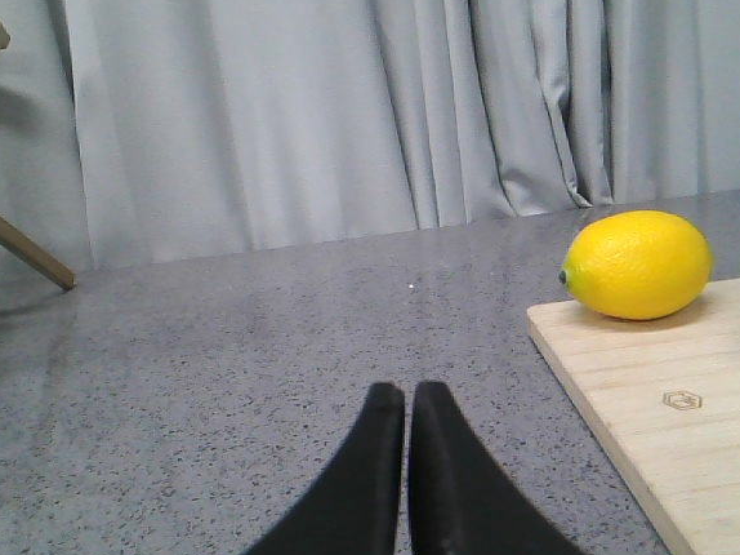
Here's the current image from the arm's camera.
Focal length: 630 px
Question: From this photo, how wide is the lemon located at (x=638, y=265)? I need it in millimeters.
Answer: 84 mm

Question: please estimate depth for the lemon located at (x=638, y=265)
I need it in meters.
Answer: 0.36 m

